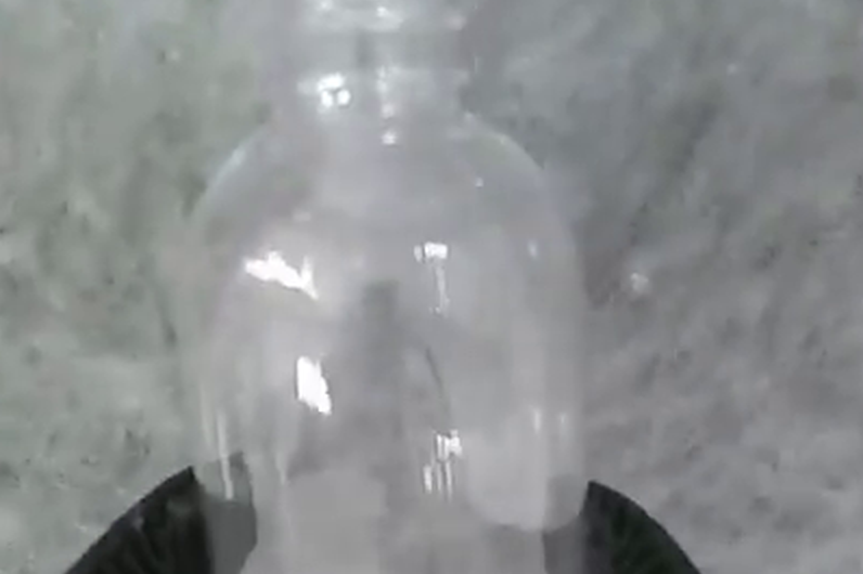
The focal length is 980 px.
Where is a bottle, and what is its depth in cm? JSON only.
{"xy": [378, 308], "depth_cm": 12.6}
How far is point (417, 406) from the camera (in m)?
0.13
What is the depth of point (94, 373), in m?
0.15
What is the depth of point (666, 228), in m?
0.14
